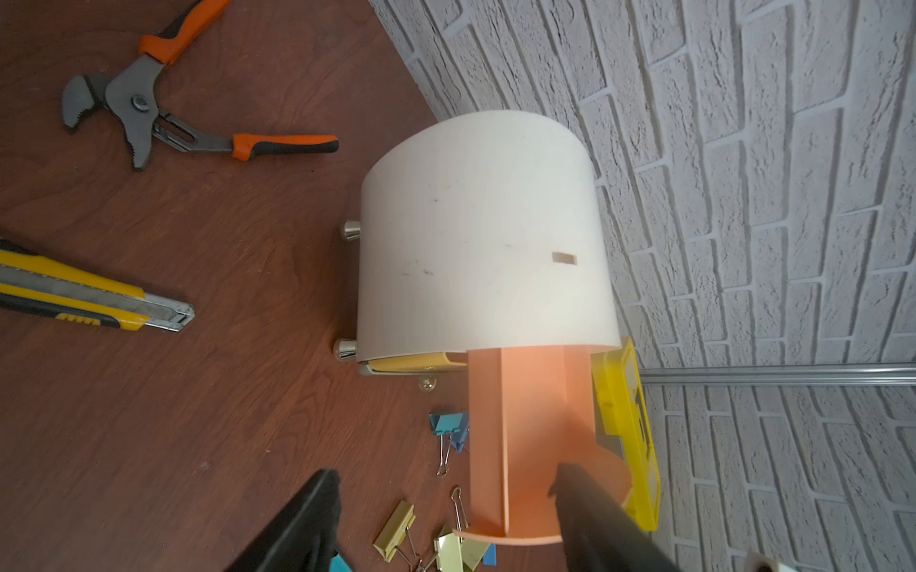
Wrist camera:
how far r the fingers from the yellow-and-black utility knife
In metres, please. Tell me briefly. Close to 0.252 m.
